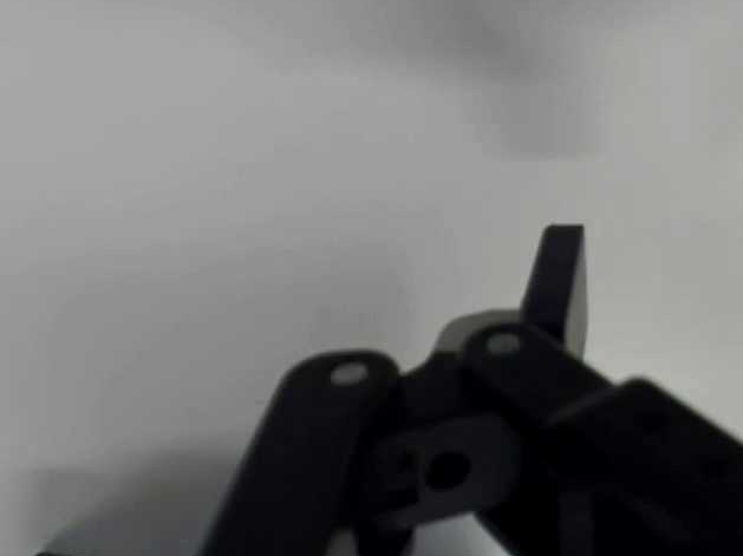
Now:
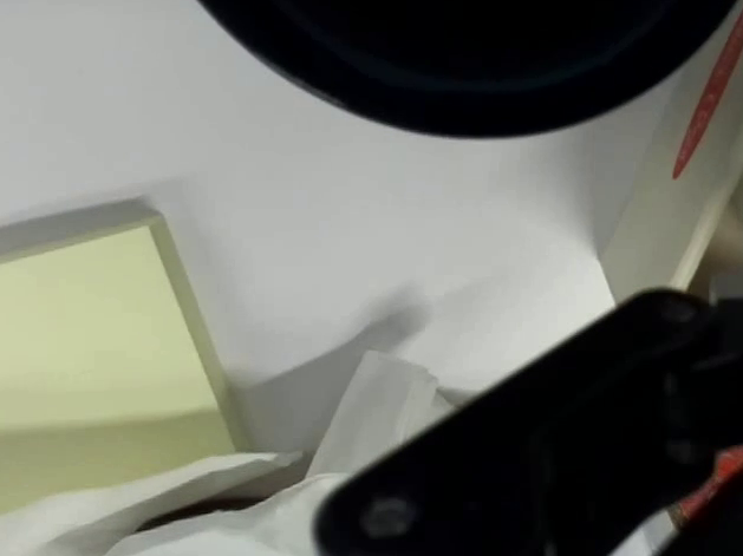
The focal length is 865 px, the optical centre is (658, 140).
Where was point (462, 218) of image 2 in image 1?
out of view
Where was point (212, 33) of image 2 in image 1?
out of view
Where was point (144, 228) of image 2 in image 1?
out of view
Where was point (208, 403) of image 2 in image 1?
out of view
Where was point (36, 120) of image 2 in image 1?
out of view
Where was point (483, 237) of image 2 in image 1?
out of view
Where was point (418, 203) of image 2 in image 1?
out of view
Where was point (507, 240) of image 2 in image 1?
out of view
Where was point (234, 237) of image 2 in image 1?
out of view
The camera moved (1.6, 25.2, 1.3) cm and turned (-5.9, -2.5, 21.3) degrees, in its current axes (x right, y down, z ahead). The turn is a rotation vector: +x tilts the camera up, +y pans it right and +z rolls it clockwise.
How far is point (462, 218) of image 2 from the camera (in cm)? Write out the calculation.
Same point in image 1: out of view, so can't triangulate
Depth ~ 24.8 cm
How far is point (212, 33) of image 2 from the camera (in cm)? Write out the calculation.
Same point in image 1: out of view, so can't triangulate
Depth ~ 22.2 cm
